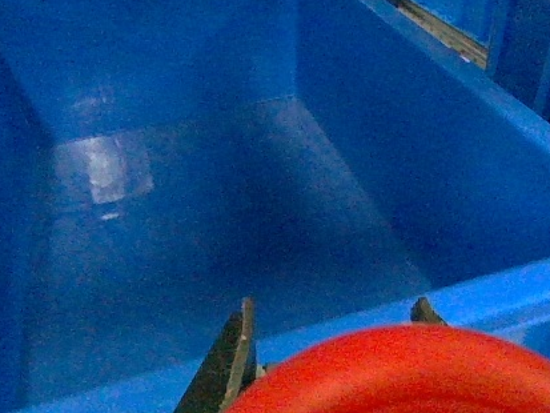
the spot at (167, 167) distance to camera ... 558 millimeters
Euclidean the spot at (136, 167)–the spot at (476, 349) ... 521 millimeters
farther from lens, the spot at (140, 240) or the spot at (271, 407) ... the spot at (140, 240)
